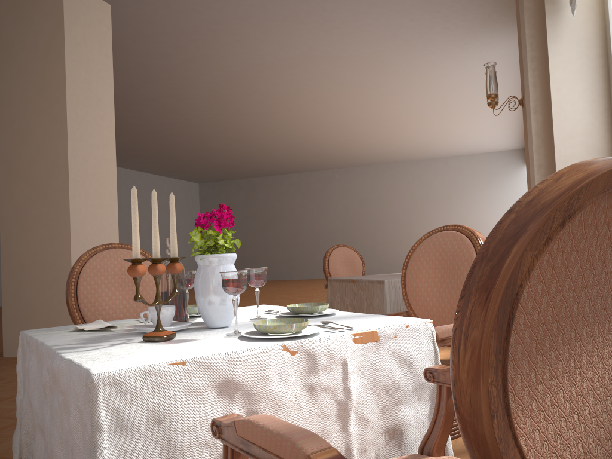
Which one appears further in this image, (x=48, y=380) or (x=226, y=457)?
(x=48, y=380)

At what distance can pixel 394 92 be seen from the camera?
10475 millimetres

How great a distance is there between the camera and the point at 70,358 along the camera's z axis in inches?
37.3

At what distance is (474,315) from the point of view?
498 millimetres

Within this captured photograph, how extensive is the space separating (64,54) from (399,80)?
20.7ft

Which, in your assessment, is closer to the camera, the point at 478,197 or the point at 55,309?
the point at 55,309

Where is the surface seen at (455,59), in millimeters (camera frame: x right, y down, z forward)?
(2494, -2940, 8828)

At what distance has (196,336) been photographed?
1.15 m

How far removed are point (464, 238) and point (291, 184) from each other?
1833cm

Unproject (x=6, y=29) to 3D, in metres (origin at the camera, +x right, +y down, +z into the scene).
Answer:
(-2.98, -2.05, 5.27)

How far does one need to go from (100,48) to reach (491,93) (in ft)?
12.8

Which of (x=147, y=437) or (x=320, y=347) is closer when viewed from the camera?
(x=147, y=437)

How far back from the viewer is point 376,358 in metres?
1.14

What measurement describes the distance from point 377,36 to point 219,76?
2889 mm

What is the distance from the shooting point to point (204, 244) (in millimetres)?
1246

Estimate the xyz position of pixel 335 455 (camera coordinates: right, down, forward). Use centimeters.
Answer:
(3, 25, 61)

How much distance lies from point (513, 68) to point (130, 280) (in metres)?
9.09

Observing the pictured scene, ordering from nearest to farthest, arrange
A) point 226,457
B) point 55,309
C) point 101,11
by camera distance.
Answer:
point 226,457, point 55,309, point 101,11

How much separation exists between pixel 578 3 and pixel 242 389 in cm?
369

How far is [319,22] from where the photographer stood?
718 cm

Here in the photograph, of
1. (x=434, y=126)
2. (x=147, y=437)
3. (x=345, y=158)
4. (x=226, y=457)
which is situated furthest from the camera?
(x=345, y=158)

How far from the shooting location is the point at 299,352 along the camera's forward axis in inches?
40.4

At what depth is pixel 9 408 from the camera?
3242 mm
